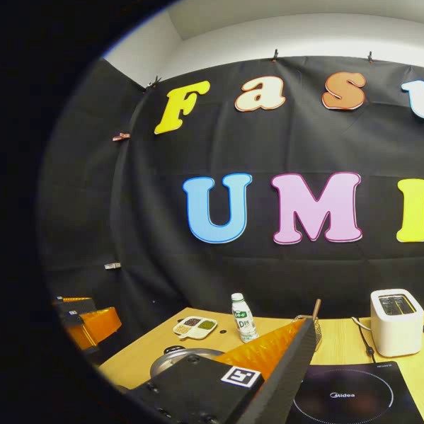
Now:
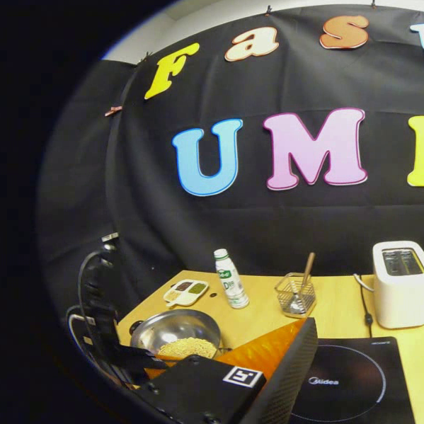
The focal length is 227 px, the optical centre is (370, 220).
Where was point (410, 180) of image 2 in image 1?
[399, 237]
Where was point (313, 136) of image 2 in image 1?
[315, 198]
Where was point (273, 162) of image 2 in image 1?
[279, 219]
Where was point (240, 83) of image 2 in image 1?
[249, 135]
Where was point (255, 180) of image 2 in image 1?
[263, 233]
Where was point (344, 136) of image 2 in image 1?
[342, 198]
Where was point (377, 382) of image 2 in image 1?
[385, 393]
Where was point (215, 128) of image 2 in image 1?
[226, 180]
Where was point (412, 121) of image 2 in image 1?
[400, 184]
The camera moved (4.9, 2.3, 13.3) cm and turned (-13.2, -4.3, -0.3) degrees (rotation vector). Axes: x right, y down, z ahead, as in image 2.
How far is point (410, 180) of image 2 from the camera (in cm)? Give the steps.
Match in image 1: (399, 237)
Lens distortion: too large to triangulate
Estimated depth ≈ 85.2 cm
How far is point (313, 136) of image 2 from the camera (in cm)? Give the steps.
Match in image 1: (315, 198)
Lens distortion: too large to triangulate
Estimated depth ≈ 76.4 cm
